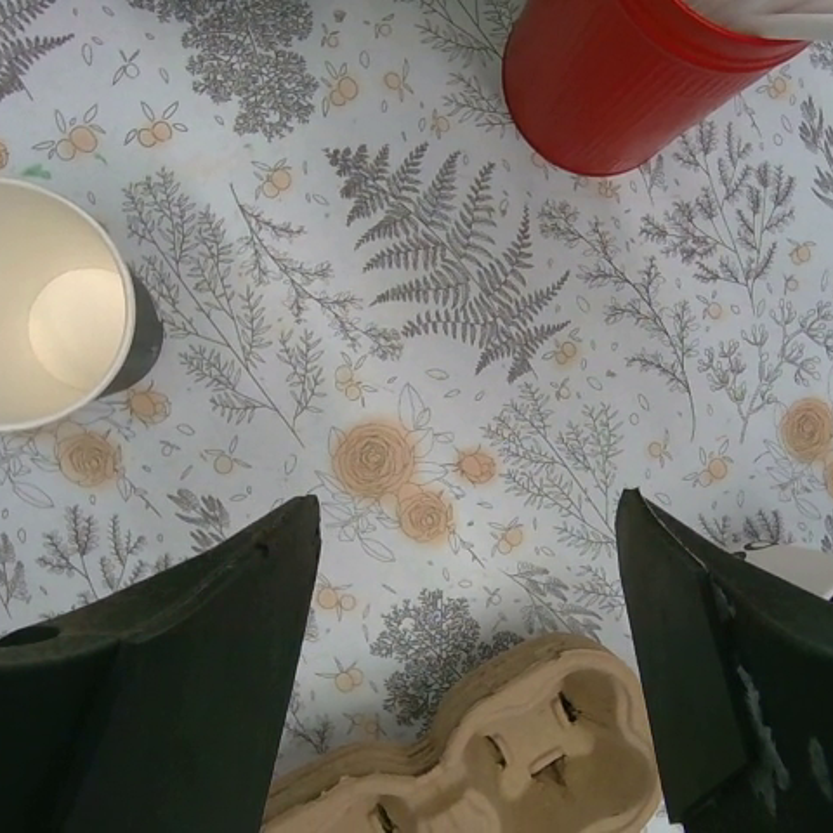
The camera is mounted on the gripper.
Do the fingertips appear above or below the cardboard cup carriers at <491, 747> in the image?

In the image, the fingertips are above the cardboard cup carriers at <491, 747>.

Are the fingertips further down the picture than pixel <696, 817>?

No.

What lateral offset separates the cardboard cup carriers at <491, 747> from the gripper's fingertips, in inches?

Estimate: 0.4 inches to the right.

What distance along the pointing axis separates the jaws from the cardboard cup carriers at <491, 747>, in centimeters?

About 1.8 centimeters, forward only.

